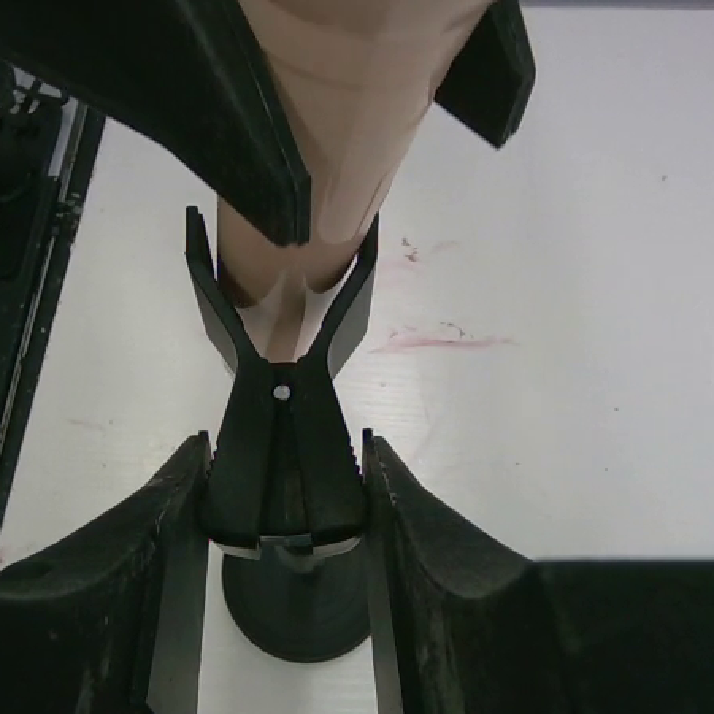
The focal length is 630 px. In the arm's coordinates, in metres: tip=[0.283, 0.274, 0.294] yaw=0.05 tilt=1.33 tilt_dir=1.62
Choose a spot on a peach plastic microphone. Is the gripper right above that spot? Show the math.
Peach plastic microphone: at (360, 56)
Going straight down, the gripper lands at: (291, 452)
Offset right in the image ~ 0.013 m
Offset up in the image ~ 0.018 m
Image right, in the arm's axes = (cos(yaw), sin(yaw)) = (cos(0.05), sin(0.05)) = (0.999, 0.050)
Image up, in the arm's axes = (-sin(yaw), cos(yaw)) = (-0.050, 0.999)
Move = offset right * image right + offset up * image up = 0.013 * (0.999, 0.050) + 0.018 * (-0.050, 0.999) = (0.012, 0.019) m
Goal = tip + move = (0.283, 0.274) + (0.012, 0.019) = (0.295, 0.293) m
Length of the move = sqrt(0.012**2 + 0.019**2) = 0.022 m
Lined up (within 0.02 m)? 0.022 >= 0.02, so no
